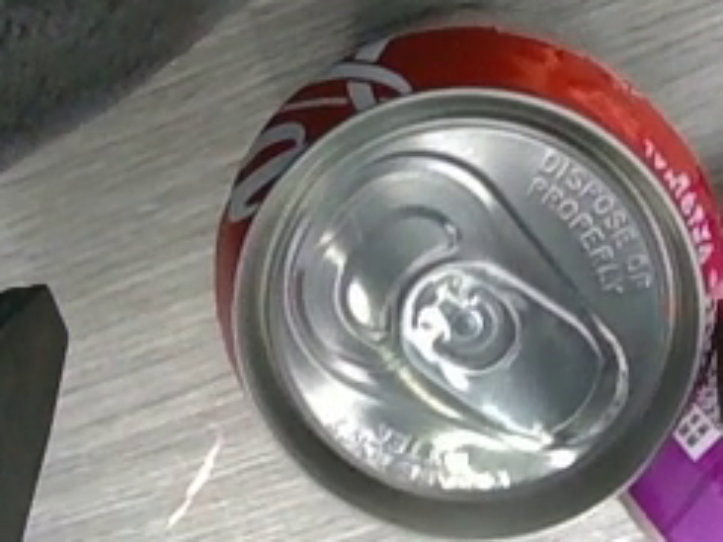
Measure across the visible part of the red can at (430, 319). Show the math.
Real size ≈ 5.9 cm
Endpoints: (300, 459), (640, 96)
Size in the image = sqrt((640 - 300)^2 + (459 - 96)^2) = 497 px
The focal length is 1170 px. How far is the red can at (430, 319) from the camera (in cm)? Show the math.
Depth = focal length * real size / size in the image = 1170 * 5.9 / 497 = 13.9 cm
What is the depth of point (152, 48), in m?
0.126
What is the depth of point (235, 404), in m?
0.258
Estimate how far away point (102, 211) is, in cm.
25.2
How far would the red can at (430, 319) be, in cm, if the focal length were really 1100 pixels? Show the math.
Depth = focal length * real size / size in the image = 1100 * 5.9 / 497 = 13.1 cm
